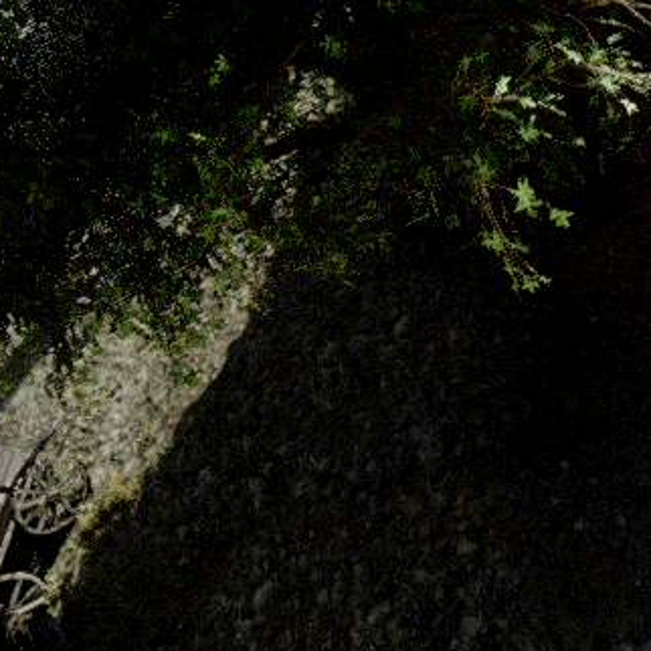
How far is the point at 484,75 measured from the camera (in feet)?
7.97

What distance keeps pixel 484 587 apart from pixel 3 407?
1188cm

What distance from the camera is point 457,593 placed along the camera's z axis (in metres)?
7.46

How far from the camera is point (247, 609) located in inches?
366

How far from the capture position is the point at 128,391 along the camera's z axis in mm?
13062

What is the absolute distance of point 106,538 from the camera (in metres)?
11.6

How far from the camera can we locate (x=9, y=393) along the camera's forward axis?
51.4 ft

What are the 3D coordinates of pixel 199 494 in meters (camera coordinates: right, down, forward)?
(-1.78, 2.45, 10.77)

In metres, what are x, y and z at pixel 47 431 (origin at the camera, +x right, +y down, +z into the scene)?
(-4.91, 1.79, 13.26)

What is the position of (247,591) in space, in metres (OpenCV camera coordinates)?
(-0.89, 3.39, 9.43)

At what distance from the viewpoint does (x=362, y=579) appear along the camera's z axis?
8340mm

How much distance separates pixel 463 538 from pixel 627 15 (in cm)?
822

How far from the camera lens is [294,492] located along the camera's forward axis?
9580 millimetres

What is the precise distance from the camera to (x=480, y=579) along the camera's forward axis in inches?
288

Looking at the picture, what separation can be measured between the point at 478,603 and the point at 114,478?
22.4 ft
